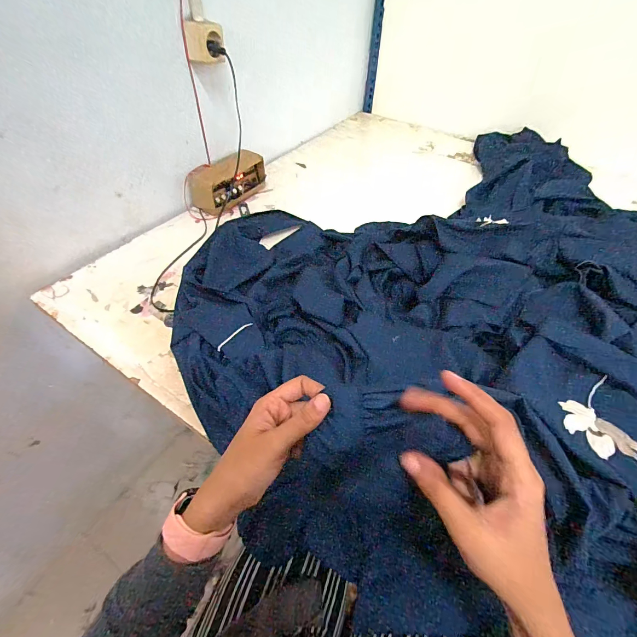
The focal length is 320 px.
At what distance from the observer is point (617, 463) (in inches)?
13.33

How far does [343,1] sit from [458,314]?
1045 mm

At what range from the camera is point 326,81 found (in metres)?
1.079

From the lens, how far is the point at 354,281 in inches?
22.41

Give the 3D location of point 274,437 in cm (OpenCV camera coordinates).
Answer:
(-3.7, 10.0, 27.3)

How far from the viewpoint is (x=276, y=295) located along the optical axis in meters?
0.527

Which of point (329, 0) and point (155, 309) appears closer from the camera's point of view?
point (155, 309)

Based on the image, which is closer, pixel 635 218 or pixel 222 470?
pixel 222 470

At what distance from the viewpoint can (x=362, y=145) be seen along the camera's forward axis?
1.019 metres

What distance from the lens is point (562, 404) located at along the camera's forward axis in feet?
1.239

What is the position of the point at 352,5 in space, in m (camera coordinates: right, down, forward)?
(0.103, -0.944, 0.977)

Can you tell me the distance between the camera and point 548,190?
72.0cm

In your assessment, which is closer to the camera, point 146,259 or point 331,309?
point 331,309

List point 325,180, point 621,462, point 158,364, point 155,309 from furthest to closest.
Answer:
point 325,180
point 155,309
point 158,364
point 621,462

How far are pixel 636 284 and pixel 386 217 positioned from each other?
455mm

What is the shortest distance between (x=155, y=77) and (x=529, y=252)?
2.426ft

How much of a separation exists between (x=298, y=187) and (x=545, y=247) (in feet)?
1.861

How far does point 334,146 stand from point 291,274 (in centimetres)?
63.9

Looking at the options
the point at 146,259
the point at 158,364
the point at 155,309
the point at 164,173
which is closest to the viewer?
the point at 158,364

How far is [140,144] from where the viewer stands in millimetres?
621

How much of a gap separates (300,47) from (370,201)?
569 mm

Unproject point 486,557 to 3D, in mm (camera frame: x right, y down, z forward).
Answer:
(108, 153, 208)

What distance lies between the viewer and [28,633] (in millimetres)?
851
